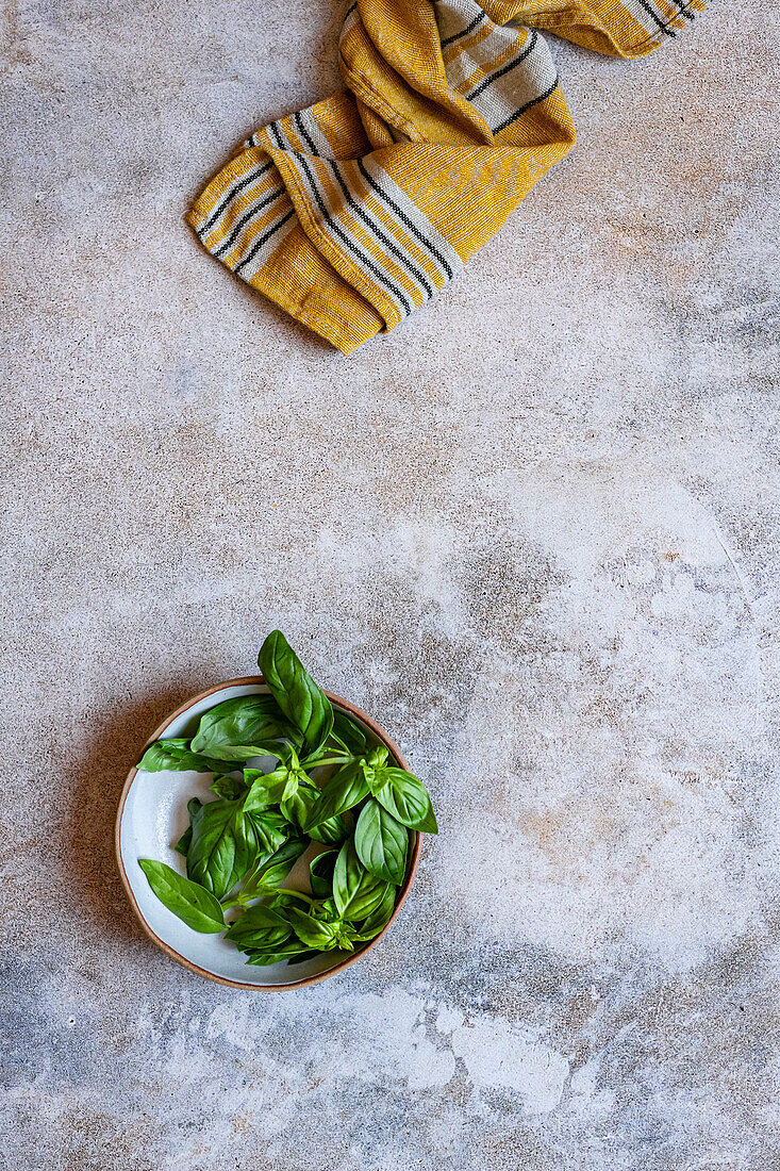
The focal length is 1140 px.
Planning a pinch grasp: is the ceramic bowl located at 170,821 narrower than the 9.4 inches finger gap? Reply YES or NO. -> YES
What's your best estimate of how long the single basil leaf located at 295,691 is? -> about 2.5 inches
